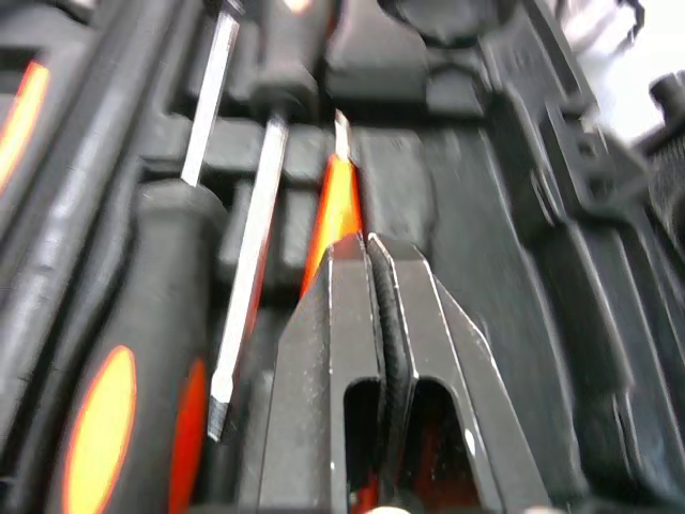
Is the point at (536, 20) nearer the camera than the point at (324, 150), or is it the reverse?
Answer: The point at (324, 150).
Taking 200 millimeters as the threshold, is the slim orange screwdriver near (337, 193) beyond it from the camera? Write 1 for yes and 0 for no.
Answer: 0
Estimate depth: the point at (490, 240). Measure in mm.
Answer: About 128 millimeters.
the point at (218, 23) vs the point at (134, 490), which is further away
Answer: The point at (218, 23).
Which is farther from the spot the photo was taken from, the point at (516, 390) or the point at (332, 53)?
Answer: The point at (332, 53).
